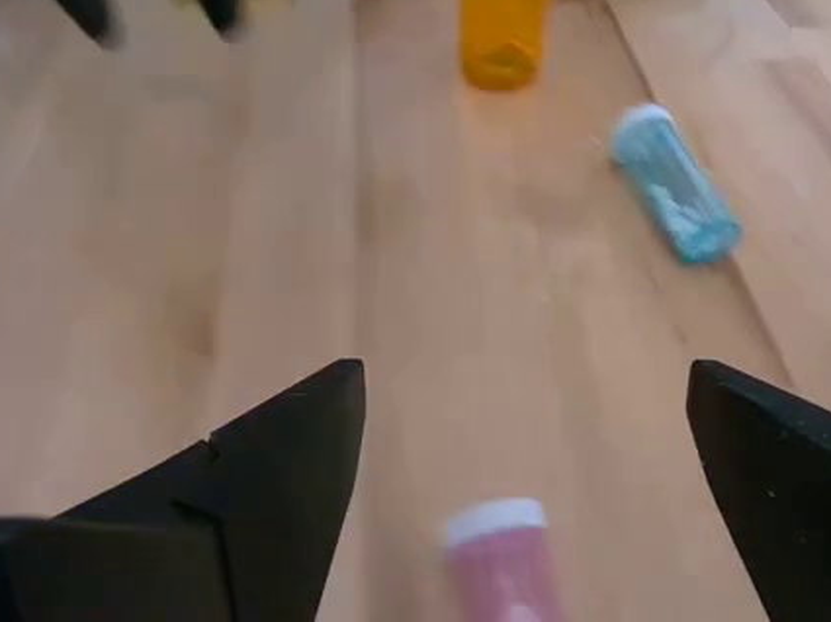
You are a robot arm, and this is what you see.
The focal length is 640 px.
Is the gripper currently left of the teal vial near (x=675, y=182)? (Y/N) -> Y
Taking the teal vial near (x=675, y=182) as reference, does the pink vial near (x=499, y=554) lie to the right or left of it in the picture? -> left
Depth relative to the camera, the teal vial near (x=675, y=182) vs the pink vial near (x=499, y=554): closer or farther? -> farther
